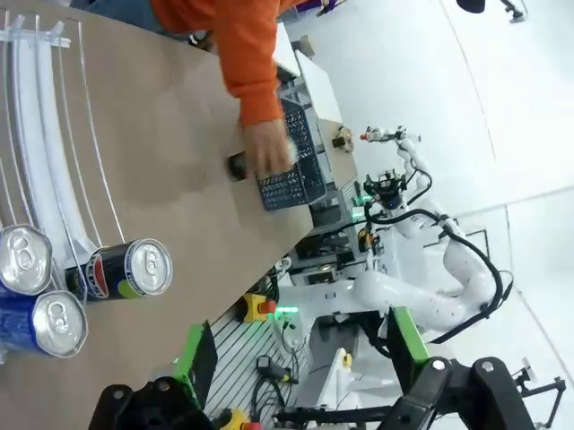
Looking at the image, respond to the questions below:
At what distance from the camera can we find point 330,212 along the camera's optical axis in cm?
318.6

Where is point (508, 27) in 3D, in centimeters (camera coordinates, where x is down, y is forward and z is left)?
(-263.7, 291.2, -277.2)

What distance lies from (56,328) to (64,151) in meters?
0.265

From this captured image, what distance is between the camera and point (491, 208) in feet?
12.260

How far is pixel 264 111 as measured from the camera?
1.845 feet

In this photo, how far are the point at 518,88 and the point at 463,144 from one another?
1127 mm

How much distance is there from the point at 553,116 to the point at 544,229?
59.71 inches

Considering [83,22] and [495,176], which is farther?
[495,176]

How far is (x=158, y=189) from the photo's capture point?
514 millimetres

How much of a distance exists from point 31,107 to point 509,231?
4695 millimetres

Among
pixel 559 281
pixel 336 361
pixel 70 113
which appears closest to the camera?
pixel 70 113

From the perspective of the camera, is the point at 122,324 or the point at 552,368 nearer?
the point at 122,324

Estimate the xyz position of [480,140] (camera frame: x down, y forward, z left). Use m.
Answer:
(-1.175, 3.581, -2.404)

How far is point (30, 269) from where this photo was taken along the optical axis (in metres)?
0.177

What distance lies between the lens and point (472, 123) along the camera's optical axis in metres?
3.566

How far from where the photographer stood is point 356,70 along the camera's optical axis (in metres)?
3.985

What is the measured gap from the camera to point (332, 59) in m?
4.066

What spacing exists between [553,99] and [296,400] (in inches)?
175.44

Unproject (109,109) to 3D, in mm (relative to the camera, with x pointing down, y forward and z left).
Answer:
(-192, 429, 288)

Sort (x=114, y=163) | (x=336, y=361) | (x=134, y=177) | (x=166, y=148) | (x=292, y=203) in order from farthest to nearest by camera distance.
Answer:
1. (x=336, y=361)
2. (x=292, y=203)
3. (x=166, y=148)
4. (x=134, y=177)
5. (x=114, y=163)

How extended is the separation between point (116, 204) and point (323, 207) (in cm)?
294.7

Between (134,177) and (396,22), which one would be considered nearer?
(134,177)

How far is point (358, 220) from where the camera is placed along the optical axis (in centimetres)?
290.9
